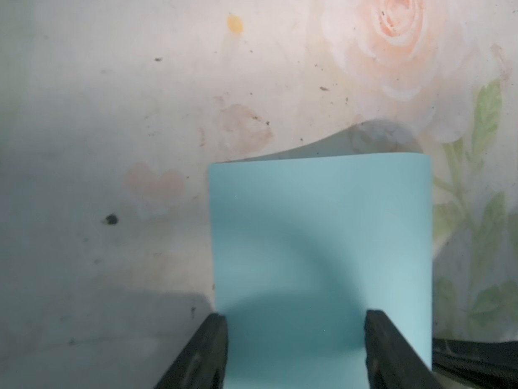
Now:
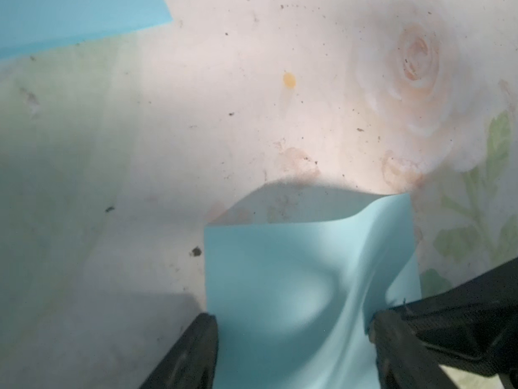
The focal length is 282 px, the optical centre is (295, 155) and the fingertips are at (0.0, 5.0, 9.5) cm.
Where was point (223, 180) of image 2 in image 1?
[148, 138]
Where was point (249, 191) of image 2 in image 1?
[181, 152]
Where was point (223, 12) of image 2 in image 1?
out of view
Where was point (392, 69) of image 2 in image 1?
[366, 21]
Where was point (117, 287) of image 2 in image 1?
[10, 258]
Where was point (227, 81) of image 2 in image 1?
[153, 19]
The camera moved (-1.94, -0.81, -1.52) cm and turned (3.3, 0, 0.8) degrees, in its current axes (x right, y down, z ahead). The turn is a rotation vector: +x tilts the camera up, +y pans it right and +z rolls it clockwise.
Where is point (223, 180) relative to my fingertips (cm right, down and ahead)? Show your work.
In image 1: (148, 138)
Lens distortion: small
Corrected for the turn = (148, 138) rotated by (-3.3, 0, -0.8) degrees = (148, 156)
Disparity in x = 148 − 223 = -75 px
Pixels from centre = 148 − 295 = -147 px
Depth = (focal length × move right − pixels from centre × move ahead) ÷ disparity = (282 × (-1.94) − (-147) × (-1.52)) ÷ (-75) = (-547.08 − 223.44) ÷ (-75) = -770.52 ÷ (-75) = 10.3 cm
Right of the camera = (x − centre x) × depth ÷ focal length = (223 − 295) × 10.3 ÷ 282 = -2.6 cm
Down from the camera = (y − centre y) × depth ÷ focal length = (180 − 155) × 10.3 ÷ 282 = 0.9 cm
Offset = (right, down, depth) − fingertips = (-2.6, 0.9, 10.3) − (0.0, 5.0, 9.5) = (-2.6, -4.1, 0.8) cm
Would the fingertips close on that exact spot? no
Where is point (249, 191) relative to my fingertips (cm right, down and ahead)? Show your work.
In image 1: (181, 152)
Lens distortion: small
Corrected for the turn = (181, 152) rotated by (-3.3, 0, -0.8) degrees = (181, 170)
Disparity in x = 181 − 249 = -68 px
Pixels from centre = 181 − 295 = -114 px
Depth = (focal length × move right − pixels from centre × move ahead) ÷ disparity = (282 × (-1.94) − (-114) × (-1.52)) ÷ (-68) = (-547.08 − 173.28) ÷ (-68) = -720.36 ÷ (-68) = 10.6 cm
Right of the camera = (x − centre x) × depth ÷ focal length = (249 − 295) × 10.6 ÷ 282 = -1.7 cm
Down from the camera = (y − centre y) × depth ÷ focal length = (191 − 155) × 10.6 ÷ 282 = 1.4 cm
Offset = (right, down, depth) − fingertips = (-1.7, 1.4, 10.6) − (0.0, 5.0, 9.5) = (-1.7, -3.6, 1.1) cm
Would the fingertips close on that exact spot? no
